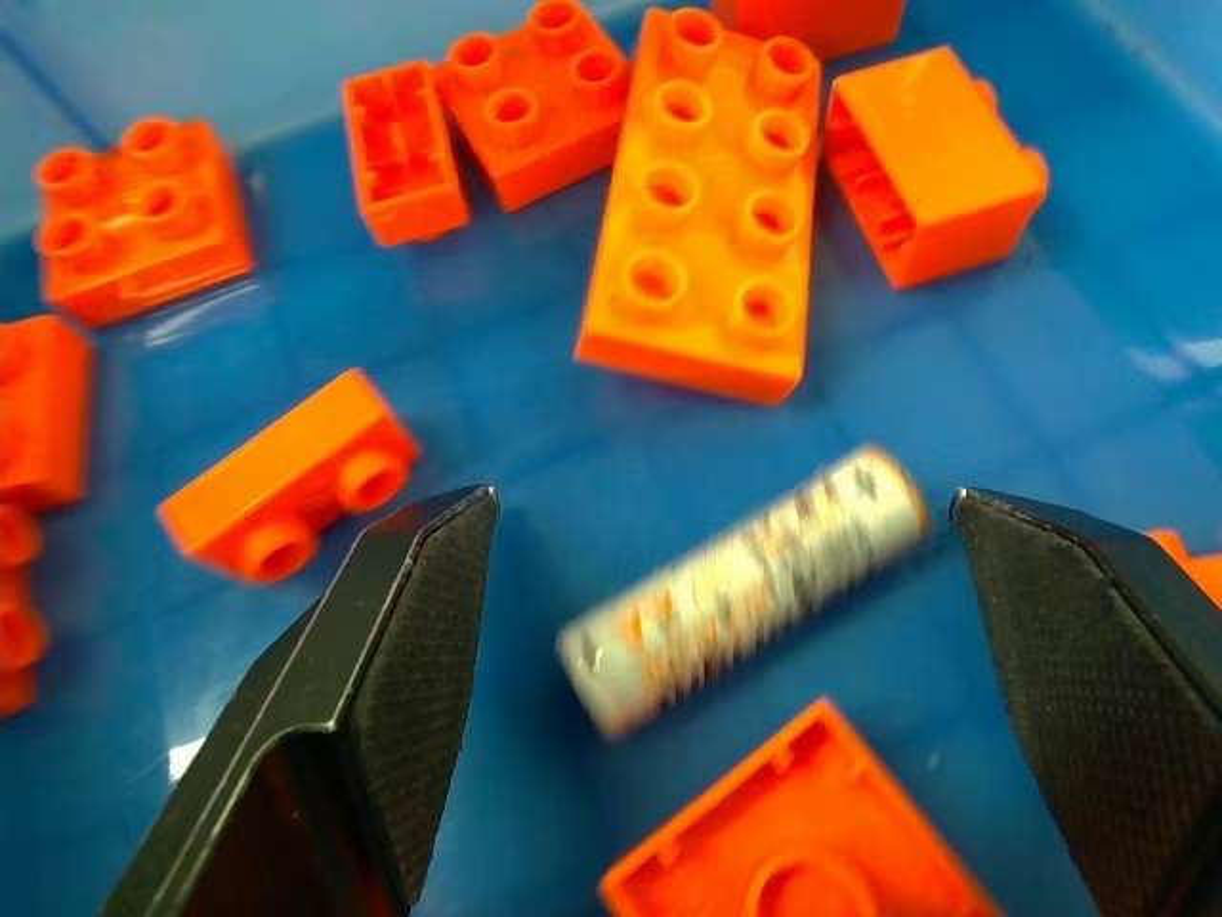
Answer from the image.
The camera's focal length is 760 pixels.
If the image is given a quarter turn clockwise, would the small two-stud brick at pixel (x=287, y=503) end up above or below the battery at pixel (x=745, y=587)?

above

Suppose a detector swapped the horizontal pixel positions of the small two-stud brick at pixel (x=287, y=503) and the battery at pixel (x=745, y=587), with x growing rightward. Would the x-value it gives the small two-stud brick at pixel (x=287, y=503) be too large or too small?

too large

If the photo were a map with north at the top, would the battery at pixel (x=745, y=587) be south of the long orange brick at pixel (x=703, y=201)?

yes

